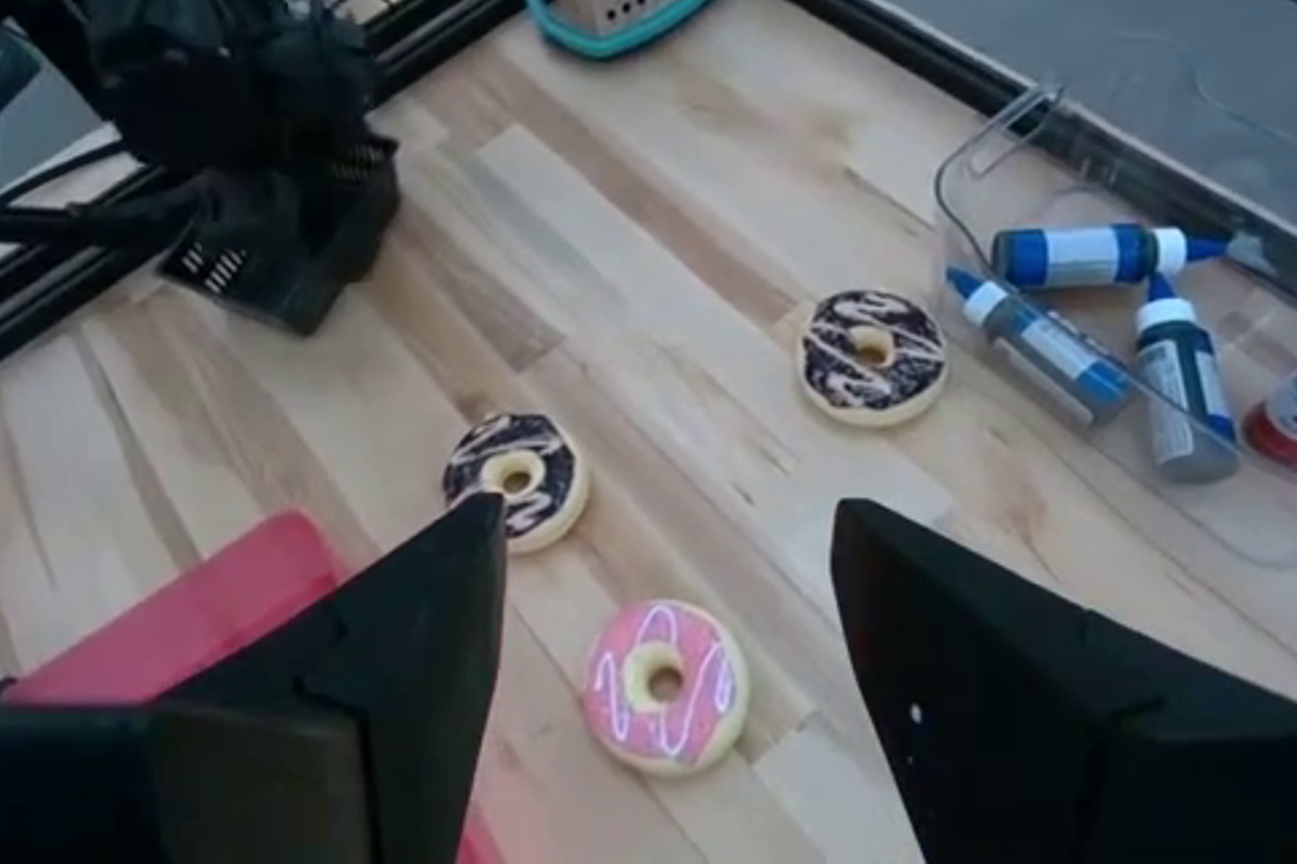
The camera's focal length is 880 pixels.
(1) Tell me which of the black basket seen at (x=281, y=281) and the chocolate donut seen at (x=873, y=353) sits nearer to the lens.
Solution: The chocolate donut, by the look of it.
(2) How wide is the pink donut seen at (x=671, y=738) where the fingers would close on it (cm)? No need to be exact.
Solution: Somewhere near 8 centimetres.
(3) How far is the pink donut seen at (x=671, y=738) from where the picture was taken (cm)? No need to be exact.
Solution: Estimated at 41 centimetres.
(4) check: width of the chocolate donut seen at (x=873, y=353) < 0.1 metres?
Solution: Yes
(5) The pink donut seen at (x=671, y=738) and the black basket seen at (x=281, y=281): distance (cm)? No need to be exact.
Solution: It's about 38 centimetres.
